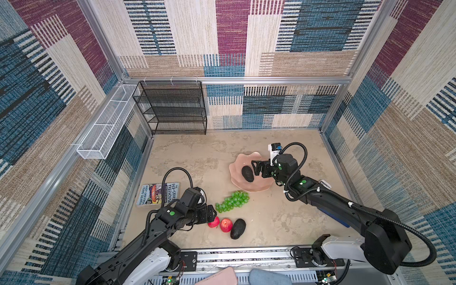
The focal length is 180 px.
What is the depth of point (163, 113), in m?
1.157
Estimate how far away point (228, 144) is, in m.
1.161
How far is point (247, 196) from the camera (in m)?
0.908
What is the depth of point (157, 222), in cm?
54.3
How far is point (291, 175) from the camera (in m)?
0.613
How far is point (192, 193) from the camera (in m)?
0.628
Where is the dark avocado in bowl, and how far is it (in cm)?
(247, 172), 94.8 cm
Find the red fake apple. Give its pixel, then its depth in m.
(226, 225), 0.795 m
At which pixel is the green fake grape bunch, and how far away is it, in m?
(237, 199), 0.863 m
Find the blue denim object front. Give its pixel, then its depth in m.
(257, 274), 0.694 m
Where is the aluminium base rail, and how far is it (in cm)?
(304, 260), 74.4 cm
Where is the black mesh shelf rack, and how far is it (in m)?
(168, 109), 1.138 m
